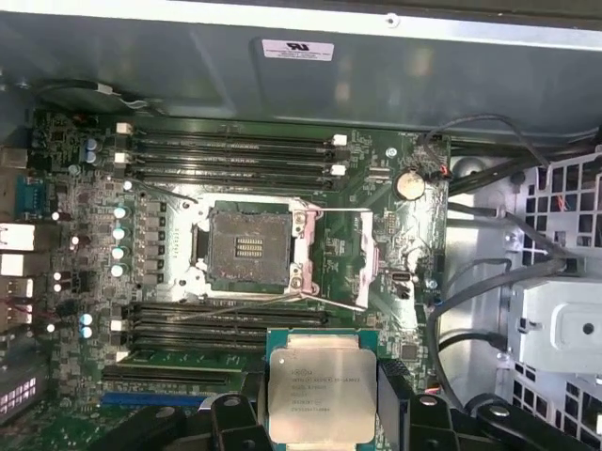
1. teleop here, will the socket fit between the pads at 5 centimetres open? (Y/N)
N
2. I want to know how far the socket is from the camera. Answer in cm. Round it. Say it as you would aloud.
Twenty-seven centimetres
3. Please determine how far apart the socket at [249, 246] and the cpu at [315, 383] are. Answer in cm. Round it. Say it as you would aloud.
Fourteen centimetres
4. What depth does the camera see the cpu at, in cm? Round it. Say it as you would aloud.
Fourteen centimetres
